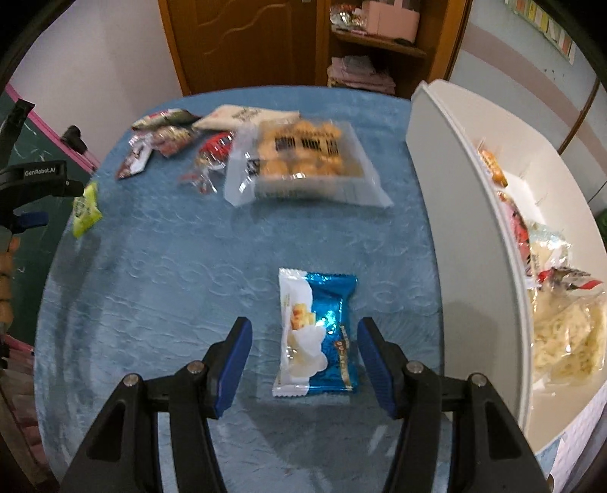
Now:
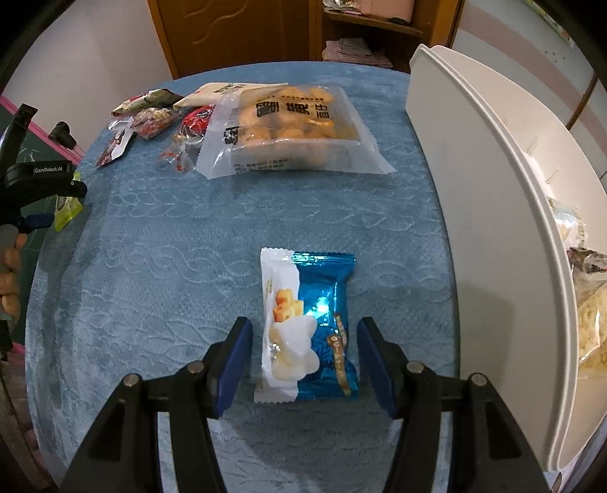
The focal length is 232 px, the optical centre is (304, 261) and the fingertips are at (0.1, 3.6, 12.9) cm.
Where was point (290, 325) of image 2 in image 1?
[305, 332]
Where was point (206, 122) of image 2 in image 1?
[228, 150]
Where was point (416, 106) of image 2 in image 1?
[415, 143]
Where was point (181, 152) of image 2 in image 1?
[203, 175]
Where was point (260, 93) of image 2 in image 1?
[277, 127]
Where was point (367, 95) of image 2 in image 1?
[371, 125]
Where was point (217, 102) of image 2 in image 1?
[237, 130]
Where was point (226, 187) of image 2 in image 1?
[246, 212]
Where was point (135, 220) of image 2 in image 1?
[160, 235]
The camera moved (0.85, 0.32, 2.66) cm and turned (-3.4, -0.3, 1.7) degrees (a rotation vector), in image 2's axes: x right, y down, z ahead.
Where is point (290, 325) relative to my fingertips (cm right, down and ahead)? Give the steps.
In image 1: (305, 332)
Lens distortion: small
Without the rotation = (305, 332) rotated by (3.4, 0.3, -1.7) degrees = (308, 317)
Parallax in x = 308 - 290 = 18 px
Pixels from centre = 308 - 304 = 4 px
Depth = (focal length · move right - pixels from centre · move ahead) / parallax = (232 · 0.85 - 4 · 2.66) / 18 = (197.2 - 10.64) / 18 = 186.56 / 18 = 10.4 cm
Right of the camera = (x - centre x) · depth / focal length = (290 - 304) · 10.4 / 232 = -0.6 cm
Down from the camera = (y - centre y) · depth / focal length = (325 - 261) · 10.4 / 232 = 2.9 cm
From the fingertips = (right, down, depth) - fingertips = (-0.6, 2.9, 10.4) - (0.1, 3.6, 12.9) = (-0.7, -0.7, -2.5) cm
Between the fingers? maybe
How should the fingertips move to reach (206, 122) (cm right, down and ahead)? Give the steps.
In image 1: (228, 150)
Lens distortion: too large to triangulate
Estimated depth ≈ 15.4 cm
Right of the camera ≈ -8.0 cm
Down from the camera ≈ -11.4 cm
From the fingertips = (right, down, depth) - fingertips = (-8.0, -11.4, 15.4) - (0.1, 3.6, 12.9) = (-8.1, -15.0, 2.5) cm
Between the fingers? no
